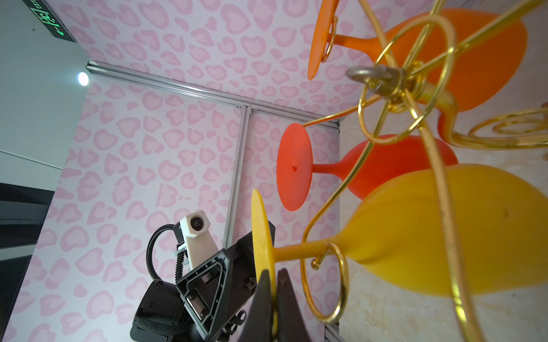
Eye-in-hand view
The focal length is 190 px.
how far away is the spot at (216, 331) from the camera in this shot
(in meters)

0.200 meters.

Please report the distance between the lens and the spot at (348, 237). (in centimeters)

About 12.1 centimeters.

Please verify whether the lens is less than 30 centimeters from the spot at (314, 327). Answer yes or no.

No

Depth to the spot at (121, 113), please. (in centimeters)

I'd estimate 68.5 centimeters.

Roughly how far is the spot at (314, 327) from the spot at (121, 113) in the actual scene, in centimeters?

Around 99.2 centimeters.

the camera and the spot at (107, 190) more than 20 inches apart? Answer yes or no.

Yes

